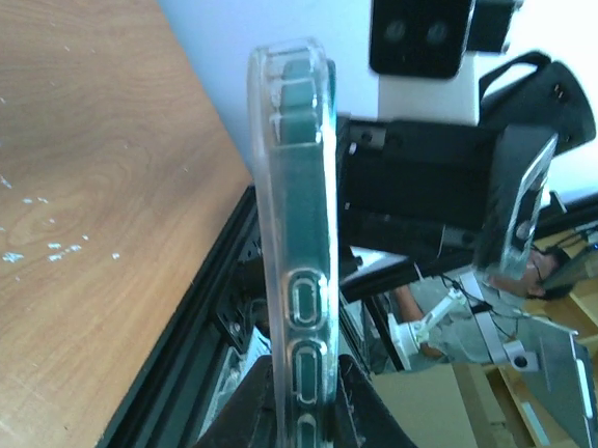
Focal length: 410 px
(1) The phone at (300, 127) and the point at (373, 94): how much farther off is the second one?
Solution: Along the depth axis, the point at (373, 94) lies beyond the phone at (300, 127) by 667 millimetres.
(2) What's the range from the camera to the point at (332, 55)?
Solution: The z-distance from the camera to the point at (332, 55) is 697 millimetres.
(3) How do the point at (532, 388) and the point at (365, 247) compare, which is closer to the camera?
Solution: In the comparison between the point at (532, 388) and the point at (365, 247), the closer to the camera is the point at (365, 247).
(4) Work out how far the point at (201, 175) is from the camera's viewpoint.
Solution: The picture puts the point at (201, 175) at a depth of 565 millimetres.
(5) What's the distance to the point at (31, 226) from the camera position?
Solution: The depth of the point at (31, 226) is 277 millimetres.
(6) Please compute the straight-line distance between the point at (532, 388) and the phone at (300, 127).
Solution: The 3D distance between the point at (532, 388) and the phone at (300, 127) comes to 973 millimetres.
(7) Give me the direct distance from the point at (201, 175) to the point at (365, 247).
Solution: The point at (201, 175) and the point at (365, 247) are 399 millimetres apart.
